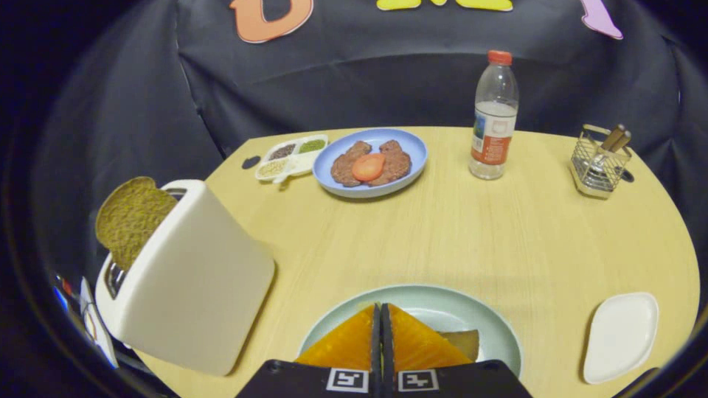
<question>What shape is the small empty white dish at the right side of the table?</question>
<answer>Rectangular with rounded corners</answer>
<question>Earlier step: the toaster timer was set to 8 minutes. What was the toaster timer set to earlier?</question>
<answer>8 minutes</answer>
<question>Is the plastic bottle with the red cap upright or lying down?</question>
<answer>Upright</answer>
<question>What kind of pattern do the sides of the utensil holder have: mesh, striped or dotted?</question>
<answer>Mesh</answer>
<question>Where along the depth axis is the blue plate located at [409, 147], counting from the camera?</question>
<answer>443 mm.</answer>
